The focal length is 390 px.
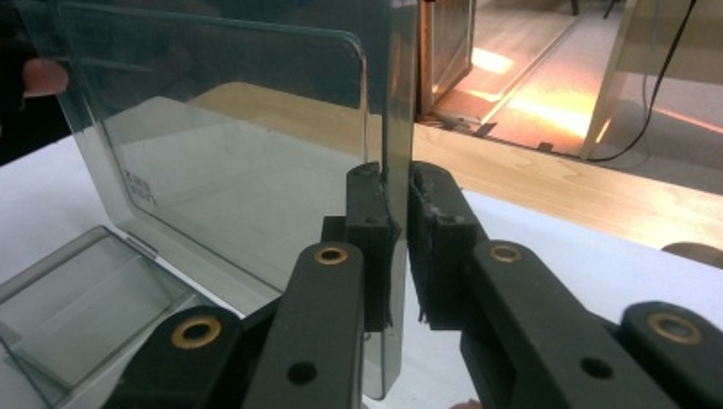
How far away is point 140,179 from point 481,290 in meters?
0.209

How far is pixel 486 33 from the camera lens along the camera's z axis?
8.486 feet

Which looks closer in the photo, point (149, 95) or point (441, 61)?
point (149, 95)

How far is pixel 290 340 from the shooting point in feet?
0.176

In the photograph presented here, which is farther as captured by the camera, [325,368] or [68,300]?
[68,300]

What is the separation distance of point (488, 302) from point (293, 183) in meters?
0.102

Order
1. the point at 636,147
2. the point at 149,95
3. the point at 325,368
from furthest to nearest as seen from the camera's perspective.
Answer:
the point at 636,147 > the point at 149,95 > the point at 325,368

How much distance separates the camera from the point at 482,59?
87.79 inches

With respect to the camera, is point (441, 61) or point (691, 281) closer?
point (691, 281)

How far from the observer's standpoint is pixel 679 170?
1314 millimetres

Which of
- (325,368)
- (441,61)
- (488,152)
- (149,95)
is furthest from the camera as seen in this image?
(441,61)

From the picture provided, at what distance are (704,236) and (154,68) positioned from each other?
337mm

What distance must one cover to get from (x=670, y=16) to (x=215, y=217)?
134.7cm

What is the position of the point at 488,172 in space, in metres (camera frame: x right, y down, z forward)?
(0.108, -0.027, 0.329)

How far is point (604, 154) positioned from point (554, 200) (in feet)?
4.522

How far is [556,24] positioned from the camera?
2590 mm

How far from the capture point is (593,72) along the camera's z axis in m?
1.955

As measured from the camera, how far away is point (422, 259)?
85 mm

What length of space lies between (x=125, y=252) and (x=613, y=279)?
0.273m

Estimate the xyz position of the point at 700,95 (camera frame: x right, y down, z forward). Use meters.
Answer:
(1.482, -0.476, 1.660)

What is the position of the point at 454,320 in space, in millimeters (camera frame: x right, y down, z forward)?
(20, 25, 83)

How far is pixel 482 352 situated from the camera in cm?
7.2

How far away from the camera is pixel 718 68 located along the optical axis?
1.036 m
